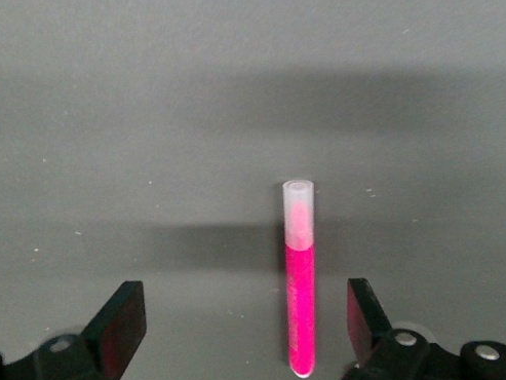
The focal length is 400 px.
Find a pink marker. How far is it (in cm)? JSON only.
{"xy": [297, 191], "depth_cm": 21.4}
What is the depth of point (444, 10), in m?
0.184
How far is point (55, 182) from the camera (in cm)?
21.2
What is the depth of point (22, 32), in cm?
18.3
